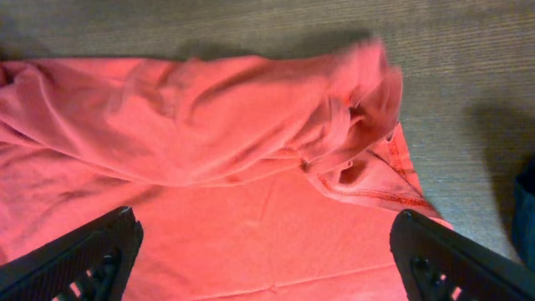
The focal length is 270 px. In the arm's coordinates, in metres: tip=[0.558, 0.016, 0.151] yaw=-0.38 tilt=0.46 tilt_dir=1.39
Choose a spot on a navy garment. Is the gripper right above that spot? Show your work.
Navy garment: pixel (524, 183)
Where the gripper would land: (281, 190)
Error right in the picture ≈ 0.188 m
Error up in the picture ≈ 0.013 m
Picture right, in the arm's axes = (cos(yaw), sin(yaw)) = (cos(-0.38), sin(-0.38)) = (0.929, -0.371)
Picture up, in the arm's axes = (-sin(yaw), cos(yaw)) = (0.371, 0.929)
Move = error right × picture right + error up × picture up = 0.188 × (0.929, -0.371) + 0.013 × (0.371, 0.929) = (0.179, -0.058) m
Goal = tip + move = (0.558, 0.016) + (0.179, -0.058) = (0.737, -0.042) m
Length of the move = √(0.179² + (-0.058)²) = 0.188 m
Lined up (within 0.02 m)? 0.188 ≥ 0.02, so no
